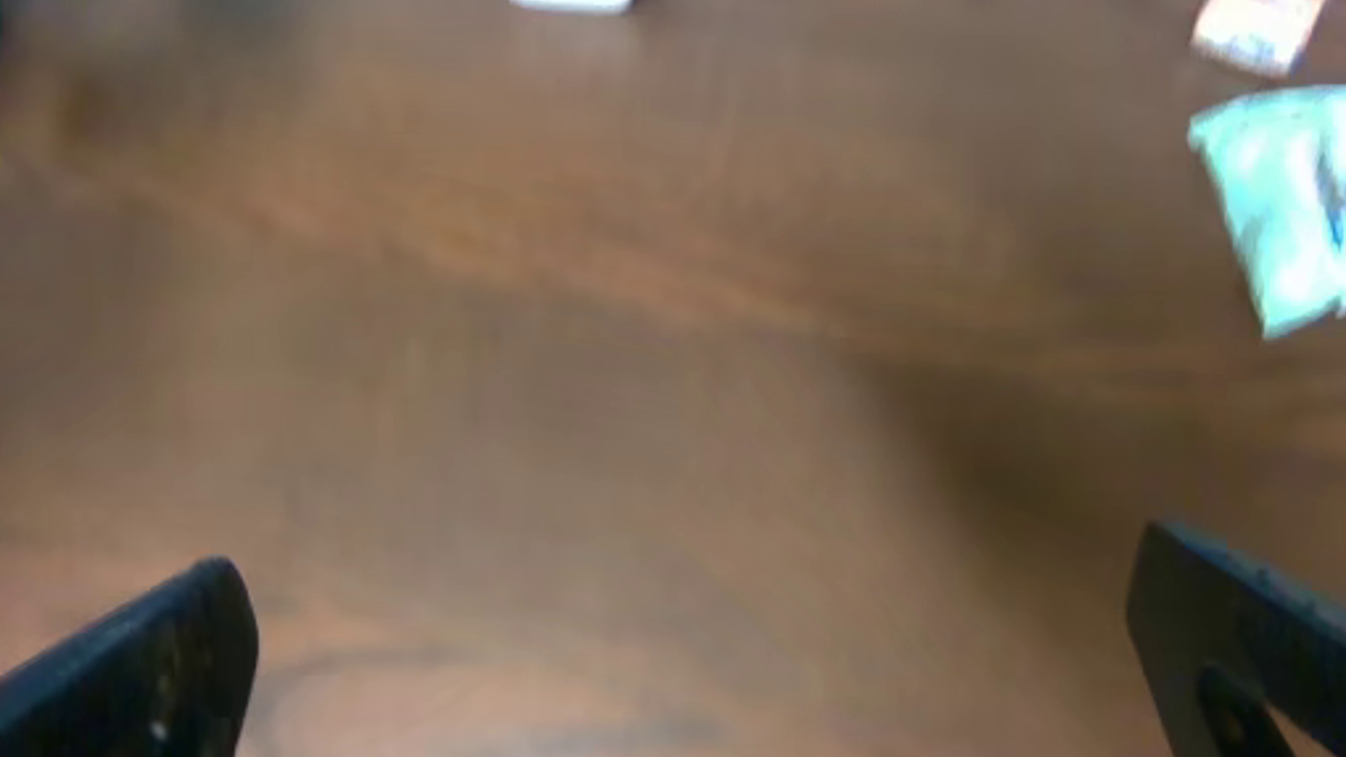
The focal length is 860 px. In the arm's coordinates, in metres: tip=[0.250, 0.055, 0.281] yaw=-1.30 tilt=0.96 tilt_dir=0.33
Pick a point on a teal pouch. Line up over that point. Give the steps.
Teal pouch: pixel (1278, 138)
Spot straight below the gripper: (729, 746)
Gap right in the image ≈ 0.273 m
Gap up in the image ≈ 0.259 m
Image right, in the arm's axes = (cos(yaw), sin(yaw)) = (cos(-1.30), sin(-1.30)) = (0.267, -0.964)
Image up, in the arm's axes = (-sin(yaw), cos(yaw)) = (0.964, 0.267)
Move = gap right · image right + gap up · image up = 0.273 · (0.267, -0.964) + 0.259 · (0.964, 0.267) = (0.323, -0.194) m
Goal = tip + move = (0.250, 0.055) + (0.323, -0.194) = (0.573, -0.139) m
Length of the move = √(0.323² + (-0.194)²) = 0.377 m
Lined up already (within 0.02 m)? 0.377 ≥ 0.02, so no
